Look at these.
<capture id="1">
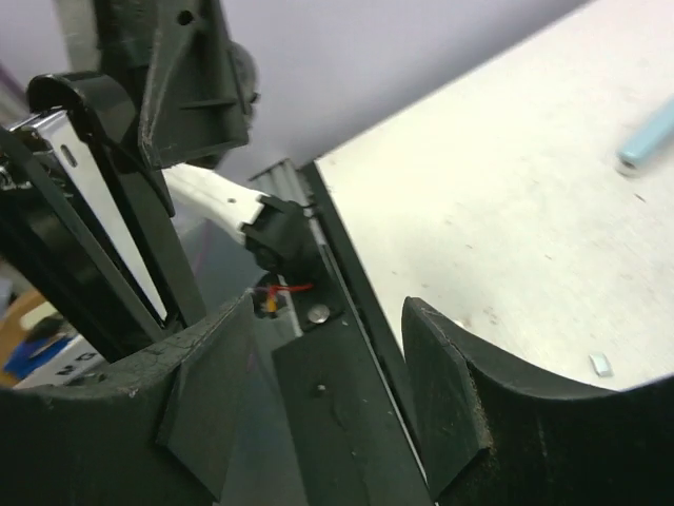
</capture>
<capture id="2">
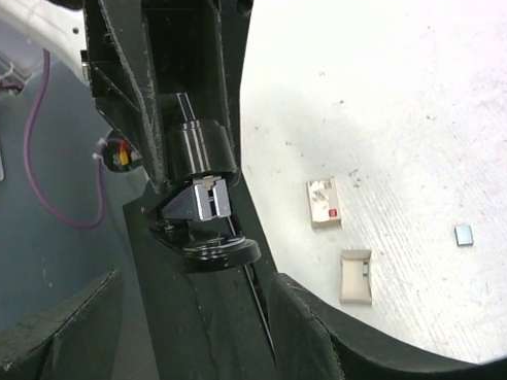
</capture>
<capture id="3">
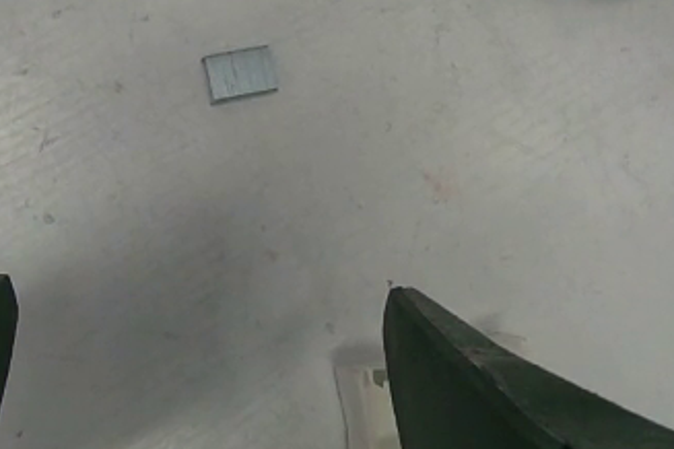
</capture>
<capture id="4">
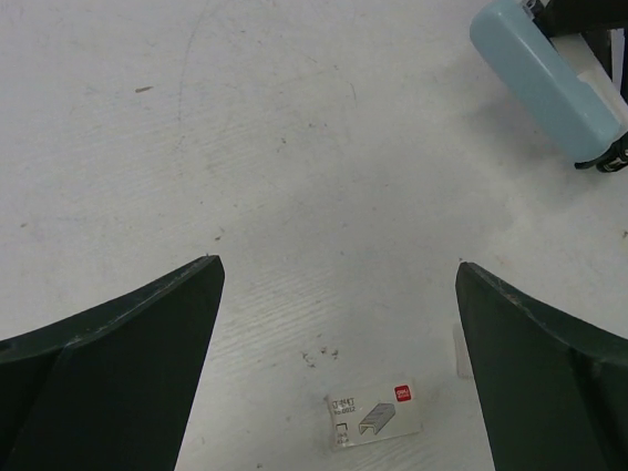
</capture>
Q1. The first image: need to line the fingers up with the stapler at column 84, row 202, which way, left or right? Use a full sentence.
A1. To line up with the stapler at column 84, row 202, the gripper must shift left.

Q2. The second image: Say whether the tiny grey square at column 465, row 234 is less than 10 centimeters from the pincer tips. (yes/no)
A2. no

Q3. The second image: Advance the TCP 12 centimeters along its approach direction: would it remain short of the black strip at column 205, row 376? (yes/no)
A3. no

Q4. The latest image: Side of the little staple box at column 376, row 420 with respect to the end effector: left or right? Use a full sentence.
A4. With the gripper as reference, the little staple box at column 376, row 420 sits to the right.

